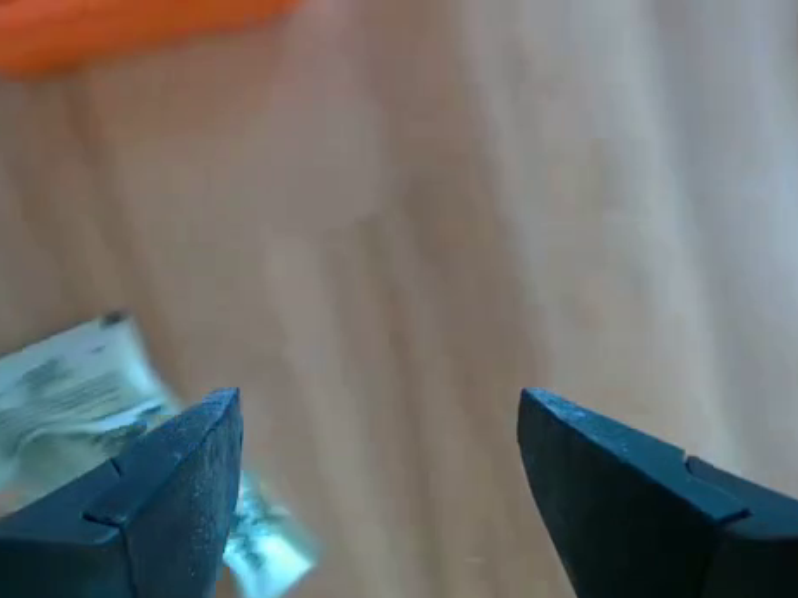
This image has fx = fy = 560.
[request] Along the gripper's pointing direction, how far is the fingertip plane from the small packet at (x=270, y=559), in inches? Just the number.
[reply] 1.7
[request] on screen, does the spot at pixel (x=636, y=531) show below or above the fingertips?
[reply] below
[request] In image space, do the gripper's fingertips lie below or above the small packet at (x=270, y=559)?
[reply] above
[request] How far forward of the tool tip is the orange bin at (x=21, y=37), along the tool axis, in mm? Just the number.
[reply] 27
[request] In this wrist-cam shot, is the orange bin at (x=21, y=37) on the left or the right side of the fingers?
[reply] left
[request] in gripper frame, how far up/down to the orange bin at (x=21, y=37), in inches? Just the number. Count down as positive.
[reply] -2.7
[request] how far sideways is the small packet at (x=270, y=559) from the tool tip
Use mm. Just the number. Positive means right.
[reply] -31
